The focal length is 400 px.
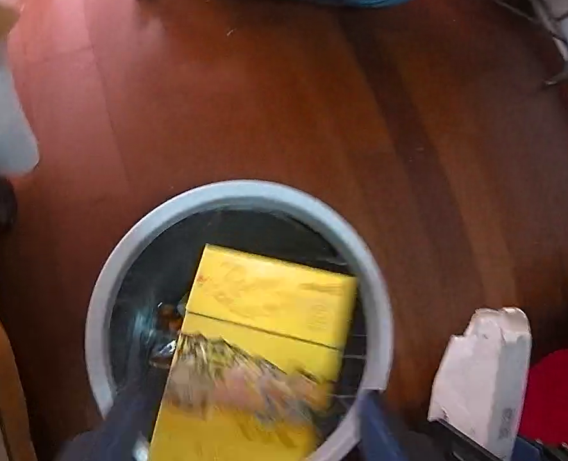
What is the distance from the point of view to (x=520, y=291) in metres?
0.82

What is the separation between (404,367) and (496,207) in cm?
45.5

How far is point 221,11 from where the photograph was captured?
672 mm

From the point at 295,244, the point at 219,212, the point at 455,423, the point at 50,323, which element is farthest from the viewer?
the point at 50,323

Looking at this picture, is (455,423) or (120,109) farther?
(120,109)

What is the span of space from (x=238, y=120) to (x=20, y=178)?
13.96 inches

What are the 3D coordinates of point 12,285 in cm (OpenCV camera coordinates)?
(-37.4, 6.3, 44.8)

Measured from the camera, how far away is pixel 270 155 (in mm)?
636

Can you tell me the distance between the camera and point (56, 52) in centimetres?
54.0

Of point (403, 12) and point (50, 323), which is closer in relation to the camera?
point (50, 323)

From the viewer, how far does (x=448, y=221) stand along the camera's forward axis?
75.7 centimetres

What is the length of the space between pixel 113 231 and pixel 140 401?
0.47 meters

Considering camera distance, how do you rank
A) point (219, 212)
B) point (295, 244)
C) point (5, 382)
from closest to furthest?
point (5, 382)
point (219, 212)
point (295, 244)

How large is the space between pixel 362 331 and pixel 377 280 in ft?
0.16

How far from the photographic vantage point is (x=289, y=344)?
0.12m

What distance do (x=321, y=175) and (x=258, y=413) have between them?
57.9cm

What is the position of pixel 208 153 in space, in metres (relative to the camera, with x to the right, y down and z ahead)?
(-0.115, -0.121, 0.598)

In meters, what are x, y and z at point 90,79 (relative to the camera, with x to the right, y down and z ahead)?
(-0.304, -0.257, 0.553)

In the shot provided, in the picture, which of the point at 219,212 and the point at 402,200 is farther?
the point at 402,200

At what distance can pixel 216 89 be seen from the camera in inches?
24.75

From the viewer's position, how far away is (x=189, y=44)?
0.63 meters

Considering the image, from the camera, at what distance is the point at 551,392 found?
21.02 inches

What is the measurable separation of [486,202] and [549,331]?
396mm
